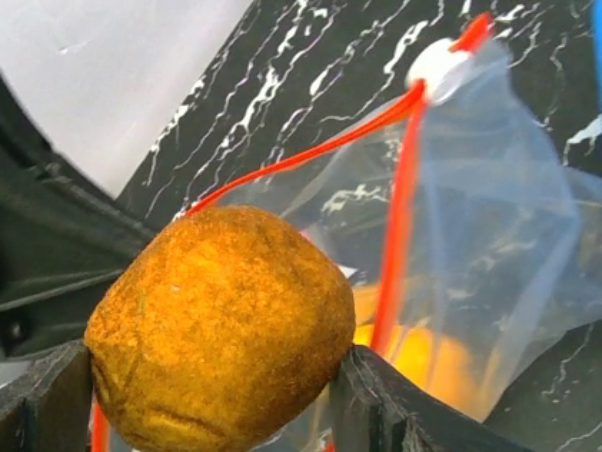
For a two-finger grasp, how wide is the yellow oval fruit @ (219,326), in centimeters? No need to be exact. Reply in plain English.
The real width of the yellow oval fruit @ (219,326) is roughly 6 centimetres.

